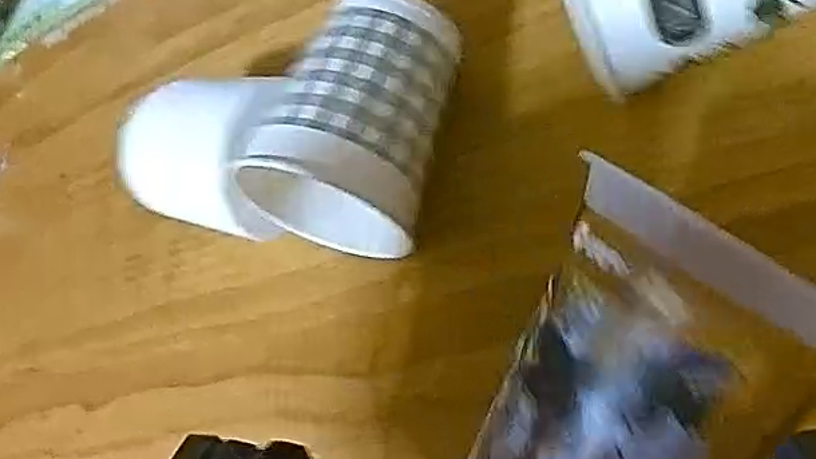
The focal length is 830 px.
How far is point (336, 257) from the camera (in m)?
0.327
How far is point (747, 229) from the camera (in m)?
0.252
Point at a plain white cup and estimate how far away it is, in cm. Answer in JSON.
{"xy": [179, 139], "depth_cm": 31.7}
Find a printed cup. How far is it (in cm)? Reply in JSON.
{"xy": [336, 157], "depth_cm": 26.8}
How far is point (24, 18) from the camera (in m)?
0.588
